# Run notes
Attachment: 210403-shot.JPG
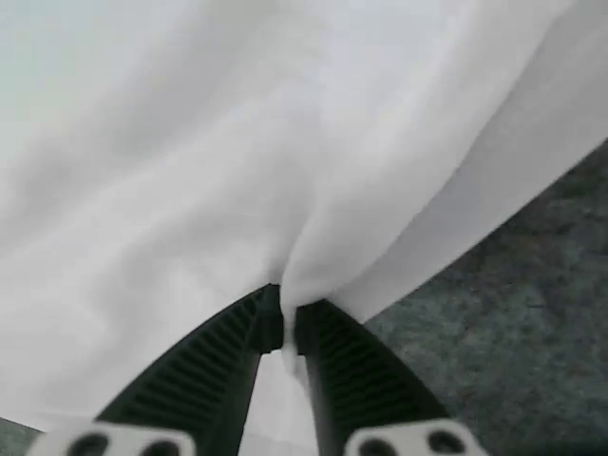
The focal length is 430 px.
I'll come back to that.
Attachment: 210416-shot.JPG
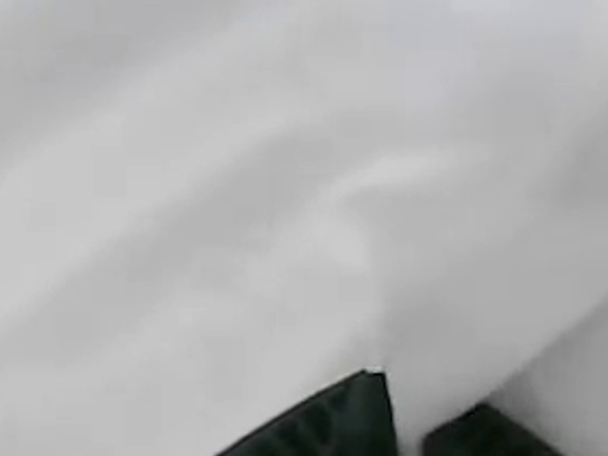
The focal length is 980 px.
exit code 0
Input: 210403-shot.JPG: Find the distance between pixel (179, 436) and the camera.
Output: 7.4 cm
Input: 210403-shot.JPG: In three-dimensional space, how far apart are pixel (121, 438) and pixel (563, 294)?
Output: 11.2 cm
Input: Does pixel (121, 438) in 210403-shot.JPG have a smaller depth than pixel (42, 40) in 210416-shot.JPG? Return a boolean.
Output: true
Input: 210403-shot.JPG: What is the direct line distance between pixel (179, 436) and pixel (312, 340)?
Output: 4.0 cm
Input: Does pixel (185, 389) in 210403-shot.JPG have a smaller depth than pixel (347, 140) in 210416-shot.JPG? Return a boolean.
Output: true
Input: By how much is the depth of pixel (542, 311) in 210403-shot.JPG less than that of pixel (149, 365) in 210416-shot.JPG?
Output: 2.1 cm
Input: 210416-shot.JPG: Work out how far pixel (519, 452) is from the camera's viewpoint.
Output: 11.1 cm
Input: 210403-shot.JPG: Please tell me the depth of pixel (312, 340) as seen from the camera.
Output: 10.6 cm
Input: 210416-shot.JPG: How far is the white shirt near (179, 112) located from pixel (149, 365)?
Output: 3.8 cm
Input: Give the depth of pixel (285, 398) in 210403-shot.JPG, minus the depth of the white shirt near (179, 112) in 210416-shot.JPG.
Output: 2.4 cm
